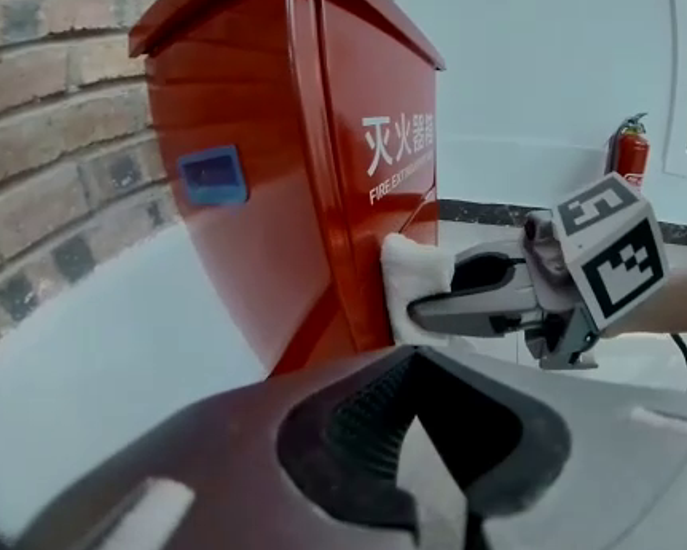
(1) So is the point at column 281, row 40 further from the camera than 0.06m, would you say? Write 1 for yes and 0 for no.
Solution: 1
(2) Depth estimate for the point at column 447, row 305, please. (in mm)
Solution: 171mm
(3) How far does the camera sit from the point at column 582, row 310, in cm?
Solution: 10cm
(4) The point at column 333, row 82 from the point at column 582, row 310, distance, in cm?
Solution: 20cm
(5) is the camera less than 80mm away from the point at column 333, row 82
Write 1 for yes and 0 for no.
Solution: 0
